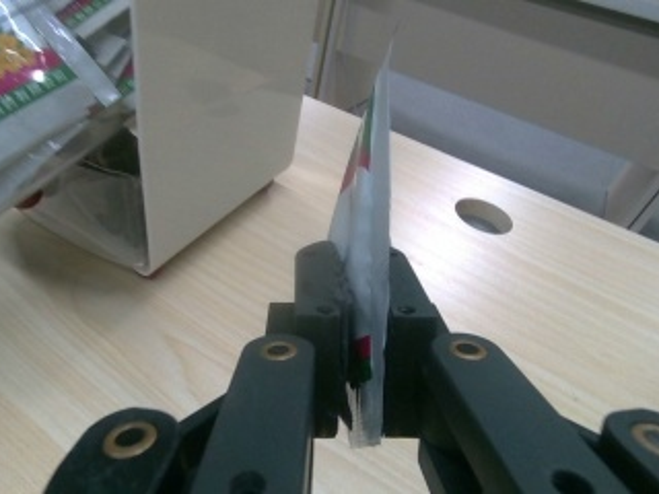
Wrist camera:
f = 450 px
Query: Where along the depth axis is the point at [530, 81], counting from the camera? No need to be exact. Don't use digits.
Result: Five feet.
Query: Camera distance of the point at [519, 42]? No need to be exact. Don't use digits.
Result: Four feet.
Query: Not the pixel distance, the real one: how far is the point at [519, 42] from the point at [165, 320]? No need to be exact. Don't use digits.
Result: Five feet.
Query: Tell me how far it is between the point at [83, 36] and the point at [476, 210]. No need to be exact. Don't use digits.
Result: One foot.
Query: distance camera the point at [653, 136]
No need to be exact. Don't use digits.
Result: Four feet.
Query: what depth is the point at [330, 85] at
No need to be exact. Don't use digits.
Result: Six feet.
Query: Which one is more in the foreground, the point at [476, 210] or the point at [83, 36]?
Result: The point at [83, 36].
